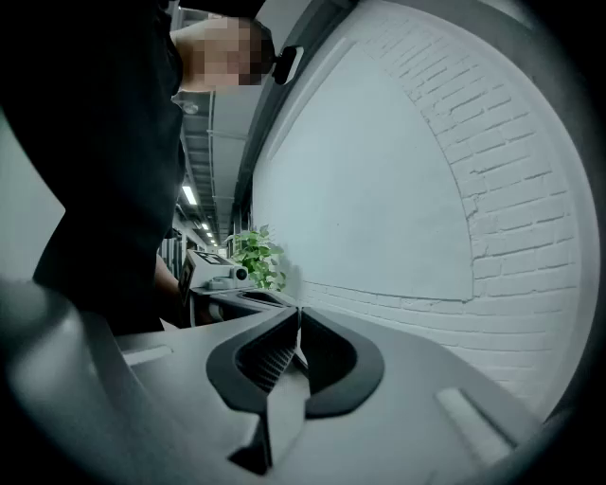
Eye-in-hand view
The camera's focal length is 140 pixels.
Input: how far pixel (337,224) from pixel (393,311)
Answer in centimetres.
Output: 52.8
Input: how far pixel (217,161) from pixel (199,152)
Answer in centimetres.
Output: 52.0
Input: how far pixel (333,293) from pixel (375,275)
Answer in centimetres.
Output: 32.9
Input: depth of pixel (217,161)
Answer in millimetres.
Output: 2018
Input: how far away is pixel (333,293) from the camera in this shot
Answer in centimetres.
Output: 85.1
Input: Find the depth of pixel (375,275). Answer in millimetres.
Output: 608
